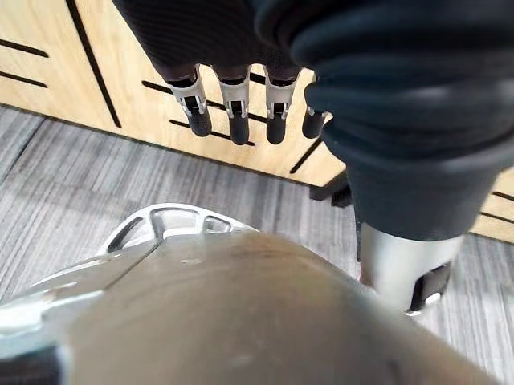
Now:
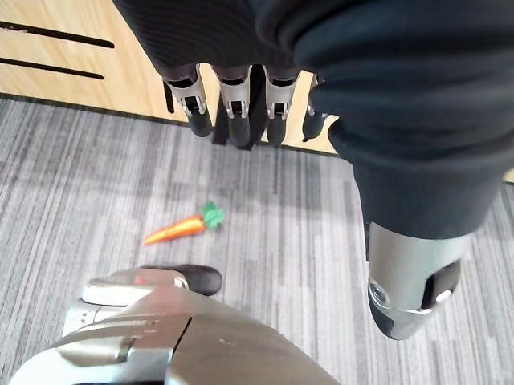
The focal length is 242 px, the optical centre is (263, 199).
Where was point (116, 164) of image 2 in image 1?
[230, 212]
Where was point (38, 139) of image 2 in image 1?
[168, 183]
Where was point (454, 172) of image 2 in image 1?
on the gripper
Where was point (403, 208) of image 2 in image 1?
on the gripper
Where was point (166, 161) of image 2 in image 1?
[272, 213]
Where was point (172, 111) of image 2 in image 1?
[292, 173]
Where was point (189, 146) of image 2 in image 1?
[291, 200]
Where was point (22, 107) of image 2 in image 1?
[154, 153]
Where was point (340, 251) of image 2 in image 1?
[429, 319]
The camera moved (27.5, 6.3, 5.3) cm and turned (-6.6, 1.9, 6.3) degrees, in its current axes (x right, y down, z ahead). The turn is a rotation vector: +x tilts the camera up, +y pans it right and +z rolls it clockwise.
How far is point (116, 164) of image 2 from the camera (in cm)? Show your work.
Match in image 1: (230, 212)
Lens distortion: small
With the camera's turn undone = (230, 212) rotated by (6.6, -1.9, -6.3) degrees = (222, 188)
Parallax in x = 222 - 116 = 106 px
Pixels from centre = 222 - 263 = -41 px
Depth = (focal length × move right - pixels from centre × move ahead) / parallax = (242 × 27.5 - (-41) × 5.3) / 106 = (6655 - (-217.3)) / 106 = 6872.3 / 106 = 64.8 cm
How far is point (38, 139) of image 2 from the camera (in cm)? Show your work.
Match in image 1: (168, 183)
Lens distortion: small
With the camera's turn undone = (168, 183) rotated by (6.6, -1.9, -6.3) degrees = (155, 166)
Parallax in x = 155 - 38 = 117 px
Pixels from centre = 155 - 263 = -108 px
Depth = (focal length × move right - pixels from centre × move ahead) / parallax = (242 × 27.5 - (-108) × 5.3) / 117 = (6655 - (-572.4)) / 117 = 7227.4 / 117 = 61.8 cm
